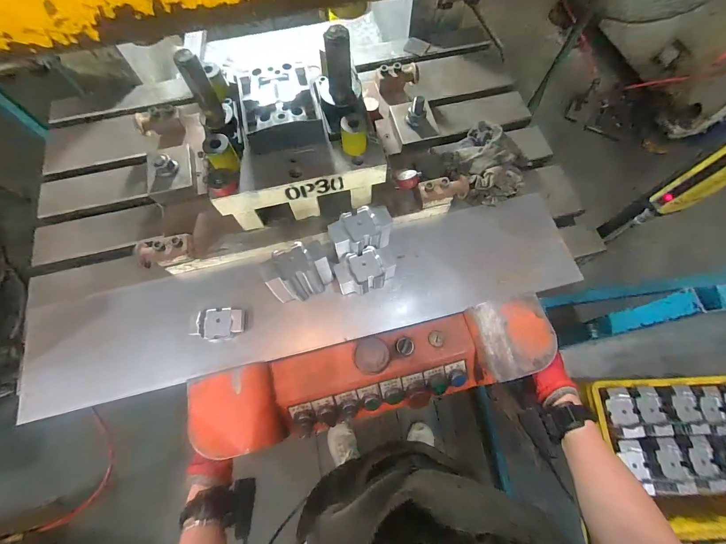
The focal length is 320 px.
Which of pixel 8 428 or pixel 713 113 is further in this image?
pixel 713 113

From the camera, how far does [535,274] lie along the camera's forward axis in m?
0.59

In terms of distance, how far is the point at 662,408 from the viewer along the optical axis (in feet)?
2.06

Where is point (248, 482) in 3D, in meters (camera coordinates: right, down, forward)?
(-0.173, 0.318, 0.482)

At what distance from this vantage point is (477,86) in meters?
0.73

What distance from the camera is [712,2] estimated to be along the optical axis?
1434 millimetres

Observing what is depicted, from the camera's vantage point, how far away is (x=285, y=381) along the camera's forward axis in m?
0.54

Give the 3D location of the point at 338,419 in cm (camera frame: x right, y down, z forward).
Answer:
(-4.2, 25.0, 54.2)

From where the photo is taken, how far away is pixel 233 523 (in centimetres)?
44.6

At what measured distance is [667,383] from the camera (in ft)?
2.11

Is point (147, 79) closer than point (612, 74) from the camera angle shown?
Yes

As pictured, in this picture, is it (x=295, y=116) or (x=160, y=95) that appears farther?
(x=160, y=95)

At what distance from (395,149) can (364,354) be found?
414mm

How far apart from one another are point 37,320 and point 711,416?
1.26 meters

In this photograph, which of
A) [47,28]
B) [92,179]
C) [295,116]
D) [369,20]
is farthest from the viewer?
[369,20]

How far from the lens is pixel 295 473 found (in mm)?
1255

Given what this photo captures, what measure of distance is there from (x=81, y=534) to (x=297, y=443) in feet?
2.66

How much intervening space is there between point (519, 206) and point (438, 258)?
0.665 feet

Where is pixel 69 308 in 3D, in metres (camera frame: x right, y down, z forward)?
(-0.508, 0.063, 0.552)

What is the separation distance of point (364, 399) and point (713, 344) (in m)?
0.85

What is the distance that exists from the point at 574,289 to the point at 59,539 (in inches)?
88.99

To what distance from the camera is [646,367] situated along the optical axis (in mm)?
821

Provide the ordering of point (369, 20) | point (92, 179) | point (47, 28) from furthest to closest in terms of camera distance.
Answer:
1. point (369, 20)
2. point (92, 179)
3. point (47, 28)
